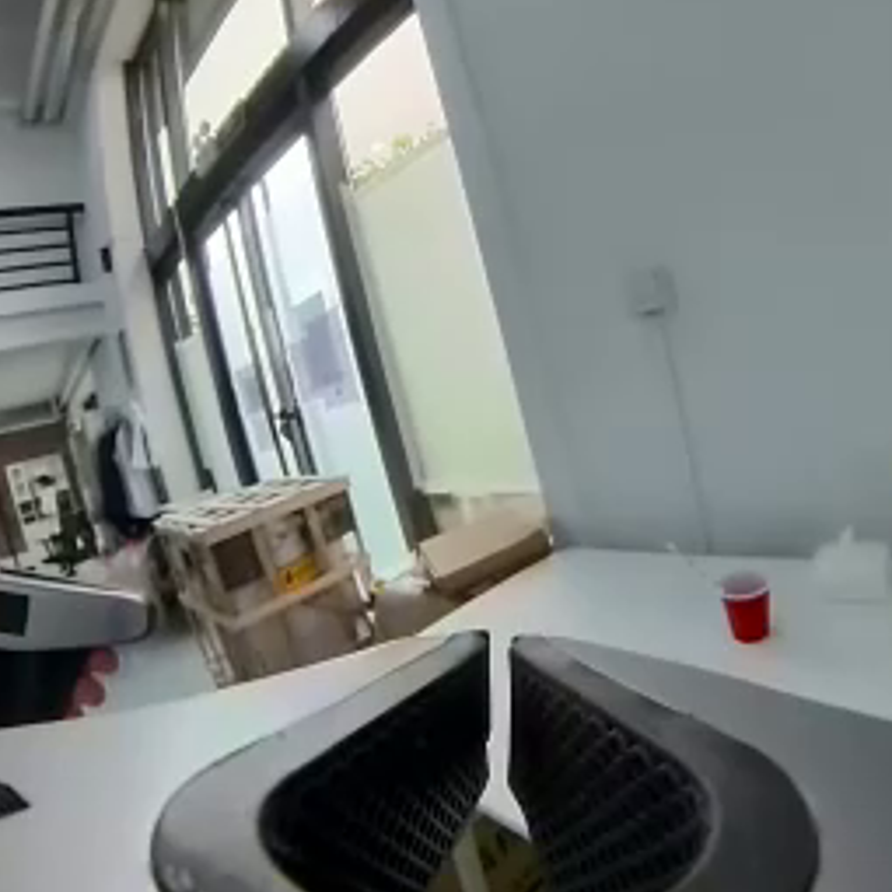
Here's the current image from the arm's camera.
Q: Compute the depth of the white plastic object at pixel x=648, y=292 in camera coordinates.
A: ~95 centimeters.
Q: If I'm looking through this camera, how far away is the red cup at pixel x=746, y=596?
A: ~59 centimeters.
